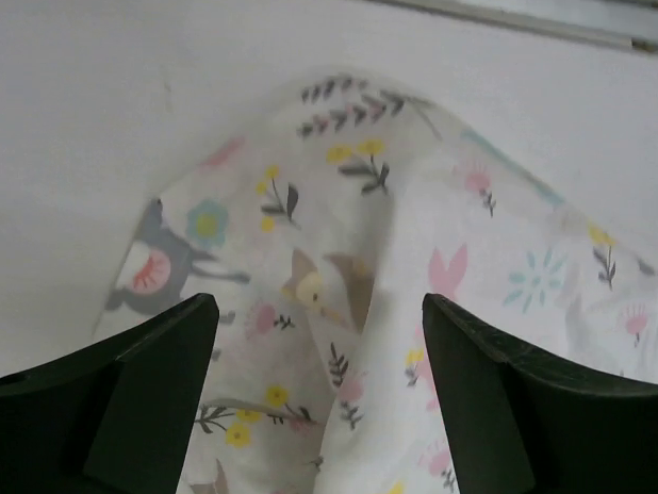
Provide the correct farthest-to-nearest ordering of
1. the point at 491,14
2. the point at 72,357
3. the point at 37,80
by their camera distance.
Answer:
the point at 491,14 → the point at 37,80 → the point at 72,357

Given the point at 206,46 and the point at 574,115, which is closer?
the point at 206,46

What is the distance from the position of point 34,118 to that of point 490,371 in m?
0.25

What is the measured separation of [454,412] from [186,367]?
0.250 ft

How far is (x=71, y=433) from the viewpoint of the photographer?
68mm

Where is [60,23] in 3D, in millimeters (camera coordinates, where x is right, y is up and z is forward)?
(-139, 116, 218)

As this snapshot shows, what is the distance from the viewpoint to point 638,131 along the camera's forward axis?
271mm

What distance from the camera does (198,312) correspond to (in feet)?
0.43

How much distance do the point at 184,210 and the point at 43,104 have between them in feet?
0.29

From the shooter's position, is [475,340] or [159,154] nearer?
[475,340]

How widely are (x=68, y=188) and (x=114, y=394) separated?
0.18 meters

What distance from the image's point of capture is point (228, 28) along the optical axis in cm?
23.0

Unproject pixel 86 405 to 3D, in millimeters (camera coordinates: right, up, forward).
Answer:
(-43, -28, 72)

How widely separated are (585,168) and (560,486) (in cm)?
25.6

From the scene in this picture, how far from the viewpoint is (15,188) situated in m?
0.22

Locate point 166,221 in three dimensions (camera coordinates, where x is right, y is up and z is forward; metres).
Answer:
(-0.090, 0.014, 0.231)

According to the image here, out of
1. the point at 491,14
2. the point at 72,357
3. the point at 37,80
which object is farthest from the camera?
the point at 491,14

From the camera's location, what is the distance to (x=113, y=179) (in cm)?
22.6

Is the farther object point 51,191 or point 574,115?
point 574,115

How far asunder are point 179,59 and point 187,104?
0.081ft

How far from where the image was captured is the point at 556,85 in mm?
261

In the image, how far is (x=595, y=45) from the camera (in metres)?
0.26

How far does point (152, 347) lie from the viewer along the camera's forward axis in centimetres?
9.8
